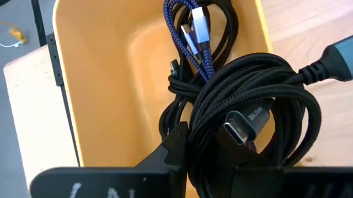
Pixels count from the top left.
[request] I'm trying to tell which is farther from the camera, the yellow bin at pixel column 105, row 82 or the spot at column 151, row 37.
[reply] The spot at column 151, row 37.
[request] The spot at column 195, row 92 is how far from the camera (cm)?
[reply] Approximately 14.9 cm.
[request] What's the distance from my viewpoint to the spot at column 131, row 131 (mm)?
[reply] Approximately 180 mm.
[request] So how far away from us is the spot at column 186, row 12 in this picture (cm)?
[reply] Approximately 14.8 cm.
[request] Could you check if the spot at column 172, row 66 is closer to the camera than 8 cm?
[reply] No.
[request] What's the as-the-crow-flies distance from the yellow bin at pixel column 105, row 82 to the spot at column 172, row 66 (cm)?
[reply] Approximately 6.3 cm.
